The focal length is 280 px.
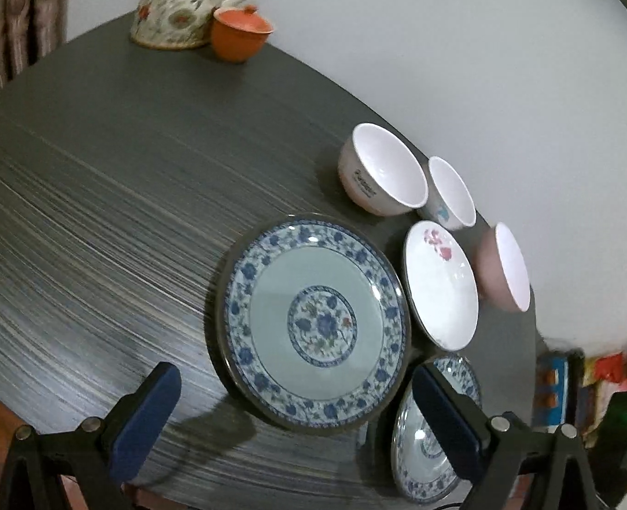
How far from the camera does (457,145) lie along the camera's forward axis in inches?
18.67

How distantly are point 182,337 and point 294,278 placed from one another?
4.10 inches

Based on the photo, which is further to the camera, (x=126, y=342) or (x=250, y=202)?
(x=250, y=202)

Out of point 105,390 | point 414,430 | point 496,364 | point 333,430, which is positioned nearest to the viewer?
point 105,390

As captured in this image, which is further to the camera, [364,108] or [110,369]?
[364,108]

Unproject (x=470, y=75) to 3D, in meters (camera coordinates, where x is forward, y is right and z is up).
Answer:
(0.363, 0.273, 0.316)

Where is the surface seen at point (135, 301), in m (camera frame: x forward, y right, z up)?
(0.170, -0.125, -0.031)

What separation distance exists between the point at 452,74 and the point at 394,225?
0.305m

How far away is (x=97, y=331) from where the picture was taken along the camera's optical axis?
14.5 centimetres

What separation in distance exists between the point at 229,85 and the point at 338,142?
168mm

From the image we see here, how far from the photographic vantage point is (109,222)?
177 millimetres

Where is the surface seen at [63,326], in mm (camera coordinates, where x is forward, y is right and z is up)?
(131, -167, -44)

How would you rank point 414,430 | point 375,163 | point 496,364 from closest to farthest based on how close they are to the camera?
point 414,430 → point 375,163 → point 496,364

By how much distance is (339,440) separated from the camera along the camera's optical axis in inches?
8.33

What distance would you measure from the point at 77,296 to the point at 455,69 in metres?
0.581

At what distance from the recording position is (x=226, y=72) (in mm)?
317

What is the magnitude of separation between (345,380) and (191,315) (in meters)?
0.137

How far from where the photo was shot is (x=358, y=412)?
0.207m

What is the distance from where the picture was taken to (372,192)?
290 mm

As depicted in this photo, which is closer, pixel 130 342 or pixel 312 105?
pixel 130 342

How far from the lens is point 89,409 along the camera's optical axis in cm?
12.1

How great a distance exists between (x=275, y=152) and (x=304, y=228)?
109 mm

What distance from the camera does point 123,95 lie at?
219 millimetres
